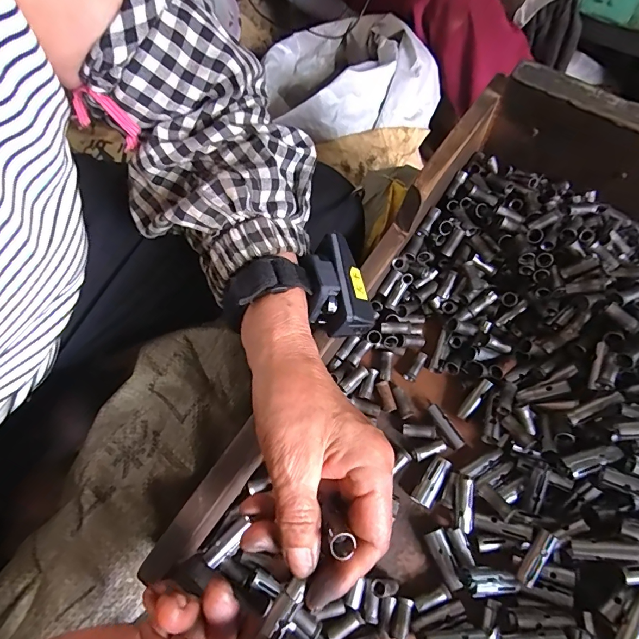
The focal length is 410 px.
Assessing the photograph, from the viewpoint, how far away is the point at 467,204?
1.180 ft

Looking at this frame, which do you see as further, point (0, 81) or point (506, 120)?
point (506, 120)

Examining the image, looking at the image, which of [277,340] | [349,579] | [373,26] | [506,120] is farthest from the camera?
[373,26]

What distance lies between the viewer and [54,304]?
12.43 inches

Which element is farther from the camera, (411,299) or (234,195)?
(411,299)

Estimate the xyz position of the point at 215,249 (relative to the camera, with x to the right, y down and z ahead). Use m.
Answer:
(-0.068, -0.046, 0.272)

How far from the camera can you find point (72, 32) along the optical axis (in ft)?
0.749

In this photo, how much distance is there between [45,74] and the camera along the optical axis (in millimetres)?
232

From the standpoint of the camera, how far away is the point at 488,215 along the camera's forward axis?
0.359 meters

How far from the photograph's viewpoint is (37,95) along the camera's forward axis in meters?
0.233

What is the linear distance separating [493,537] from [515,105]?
34.0 centimetres

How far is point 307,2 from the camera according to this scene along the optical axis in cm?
94.9

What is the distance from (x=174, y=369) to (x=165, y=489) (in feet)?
0.301

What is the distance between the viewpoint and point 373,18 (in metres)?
0.747

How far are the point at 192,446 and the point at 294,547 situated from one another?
0.154 meters

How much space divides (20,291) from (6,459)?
0.368m

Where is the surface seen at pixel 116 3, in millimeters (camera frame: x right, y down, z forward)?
(-112, -175, 228)

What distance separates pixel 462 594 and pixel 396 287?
224 mm

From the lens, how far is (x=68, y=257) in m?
0.298

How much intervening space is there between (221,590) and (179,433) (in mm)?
145

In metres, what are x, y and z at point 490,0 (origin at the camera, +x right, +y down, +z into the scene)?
(0.259, -0.481, 0.621)

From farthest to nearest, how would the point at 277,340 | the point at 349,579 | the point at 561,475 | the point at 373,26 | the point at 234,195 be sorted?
the point at 373,26 → the point at 561,475 → the point at 234,195 → the point at 277,340 → the point at 349,579

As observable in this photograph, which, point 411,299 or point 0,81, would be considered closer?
point 0,81
